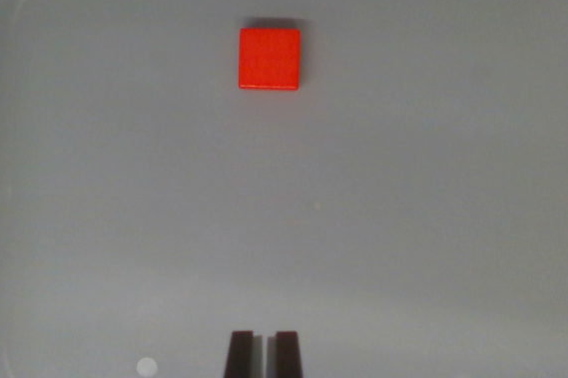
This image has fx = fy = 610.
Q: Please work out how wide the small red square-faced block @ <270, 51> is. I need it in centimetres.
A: 4.3cm
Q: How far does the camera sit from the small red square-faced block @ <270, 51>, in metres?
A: 0.444m
